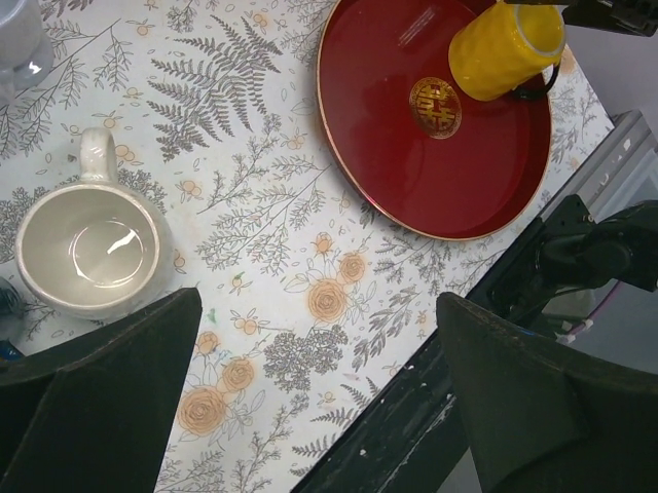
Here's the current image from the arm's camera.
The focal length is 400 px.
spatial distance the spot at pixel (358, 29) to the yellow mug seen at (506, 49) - 151 millimetres
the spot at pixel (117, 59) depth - 335 millimetres
